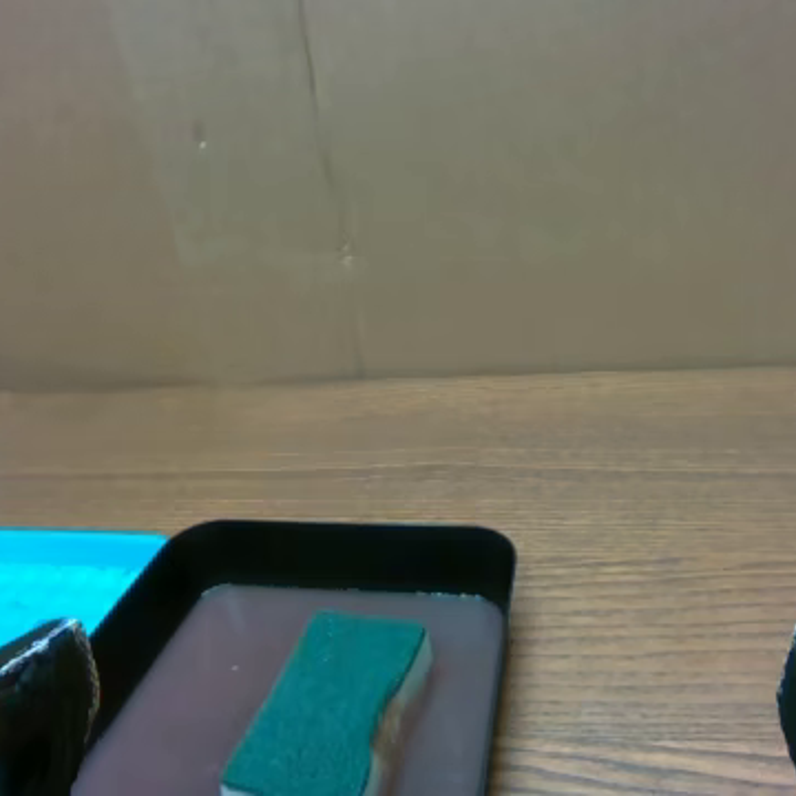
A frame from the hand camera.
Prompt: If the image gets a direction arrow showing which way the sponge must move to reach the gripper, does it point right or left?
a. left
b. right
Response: b

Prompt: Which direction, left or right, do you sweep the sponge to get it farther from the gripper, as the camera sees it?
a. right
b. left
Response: b

